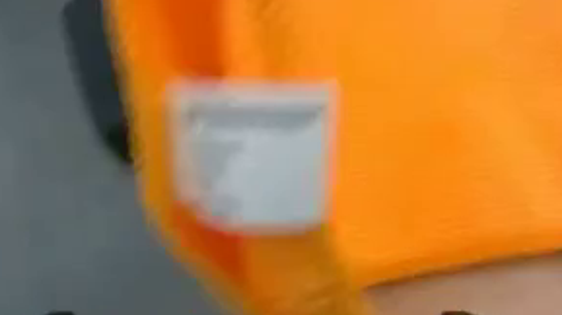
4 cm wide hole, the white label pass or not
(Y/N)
Y
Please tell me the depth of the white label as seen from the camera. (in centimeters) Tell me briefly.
The white label sits about 9.4 cm away.
